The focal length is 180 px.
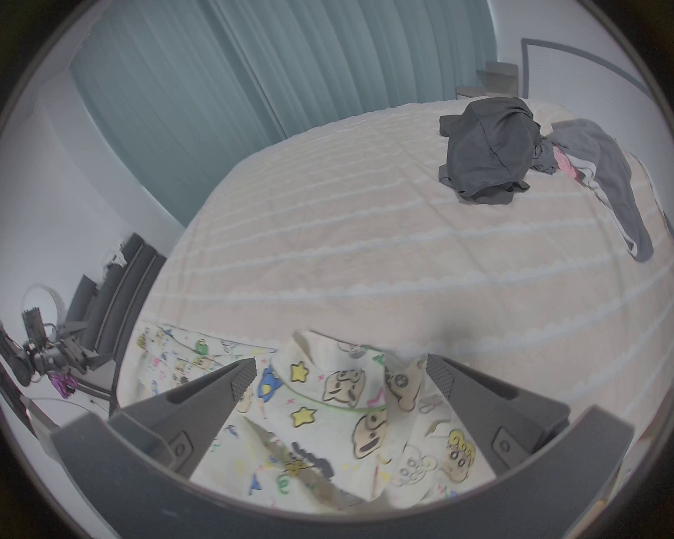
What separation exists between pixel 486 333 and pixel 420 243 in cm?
14.4

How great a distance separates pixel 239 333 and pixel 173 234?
2.32 metres

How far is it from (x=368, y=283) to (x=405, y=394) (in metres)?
0.14

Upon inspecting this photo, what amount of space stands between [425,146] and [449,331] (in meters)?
0.47

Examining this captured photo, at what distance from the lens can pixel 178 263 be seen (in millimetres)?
504

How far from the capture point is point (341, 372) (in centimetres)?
16.8

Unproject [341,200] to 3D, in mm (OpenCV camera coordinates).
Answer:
(9, -143, 363)

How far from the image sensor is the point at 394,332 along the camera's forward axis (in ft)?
0.62

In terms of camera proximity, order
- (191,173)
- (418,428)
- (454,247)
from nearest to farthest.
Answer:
(418,428) → (454,247) → (191,173)

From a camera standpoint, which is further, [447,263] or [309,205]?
[309,205]

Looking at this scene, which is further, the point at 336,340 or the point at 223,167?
the point at 223,167

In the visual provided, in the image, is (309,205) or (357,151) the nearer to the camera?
(309,205)

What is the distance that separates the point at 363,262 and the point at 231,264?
297 mm

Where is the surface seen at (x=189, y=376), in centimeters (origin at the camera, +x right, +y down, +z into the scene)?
(-23.4, 16.9, 21.2)

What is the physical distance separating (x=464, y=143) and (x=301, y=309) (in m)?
0.42

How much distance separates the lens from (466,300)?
17.9cm

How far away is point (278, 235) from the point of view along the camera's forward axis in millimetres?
366

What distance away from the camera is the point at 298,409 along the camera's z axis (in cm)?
13.5

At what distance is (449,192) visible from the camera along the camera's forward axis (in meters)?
0.28

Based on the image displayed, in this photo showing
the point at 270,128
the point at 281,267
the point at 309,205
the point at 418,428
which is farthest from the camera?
the point at 270,128

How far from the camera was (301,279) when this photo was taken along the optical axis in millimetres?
278

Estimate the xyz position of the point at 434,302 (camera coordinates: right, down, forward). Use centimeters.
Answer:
(11.2, 3.8, 19.2)

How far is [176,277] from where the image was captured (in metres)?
0.45
